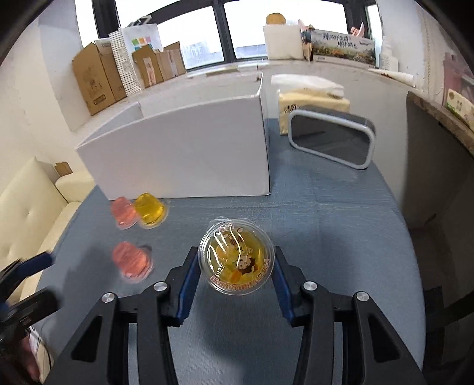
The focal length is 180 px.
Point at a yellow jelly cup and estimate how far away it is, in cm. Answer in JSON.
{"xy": [237, 257], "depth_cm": 10.3}
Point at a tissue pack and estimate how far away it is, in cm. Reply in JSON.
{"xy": [310, 103], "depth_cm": 25.6}
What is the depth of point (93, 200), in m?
0.296
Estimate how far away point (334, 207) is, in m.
0.186
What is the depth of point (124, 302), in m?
0.065
